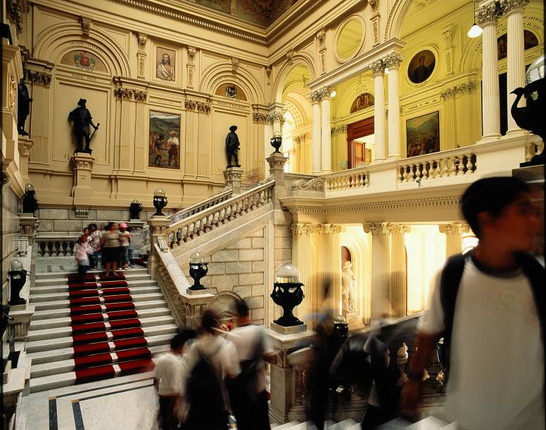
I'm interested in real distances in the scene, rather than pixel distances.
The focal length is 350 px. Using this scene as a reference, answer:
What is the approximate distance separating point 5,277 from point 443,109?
1587 cm

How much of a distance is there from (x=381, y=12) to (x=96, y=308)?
1312 cm

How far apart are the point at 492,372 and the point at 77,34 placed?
18.5m

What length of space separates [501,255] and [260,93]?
63.4ft

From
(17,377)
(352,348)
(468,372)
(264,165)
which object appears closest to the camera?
(468,372)

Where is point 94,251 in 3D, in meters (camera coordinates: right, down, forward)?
(-5.24, 1.09, 10.41)

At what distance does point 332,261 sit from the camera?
13195 mm

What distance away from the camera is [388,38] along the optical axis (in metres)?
12.4

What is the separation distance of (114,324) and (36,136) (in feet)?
33.3

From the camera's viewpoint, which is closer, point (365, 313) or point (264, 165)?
point (365, 313)

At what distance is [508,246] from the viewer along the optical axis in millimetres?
1310

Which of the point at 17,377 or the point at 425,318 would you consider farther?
the point at 17,377

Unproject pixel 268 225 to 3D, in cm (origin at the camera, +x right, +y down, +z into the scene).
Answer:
(-16, 35, 1212)

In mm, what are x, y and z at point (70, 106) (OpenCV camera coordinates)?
(-8561, -4585, 14930)

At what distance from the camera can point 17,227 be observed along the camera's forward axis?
9.50 meters

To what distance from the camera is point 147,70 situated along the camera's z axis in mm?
16422

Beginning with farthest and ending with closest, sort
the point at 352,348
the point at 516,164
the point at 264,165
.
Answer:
the point at 264,165
the point at 516,164
the point at 352,348

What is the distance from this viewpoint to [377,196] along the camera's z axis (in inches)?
422

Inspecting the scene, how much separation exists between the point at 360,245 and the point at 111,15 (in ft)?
50.2

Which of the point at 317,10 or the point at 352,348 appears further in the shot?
the point at 317,10

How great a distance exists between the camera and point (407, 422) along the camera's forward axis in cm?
258

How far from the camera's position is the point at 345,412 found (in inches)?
146

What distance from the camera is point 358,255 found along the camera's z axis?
17.0 metres
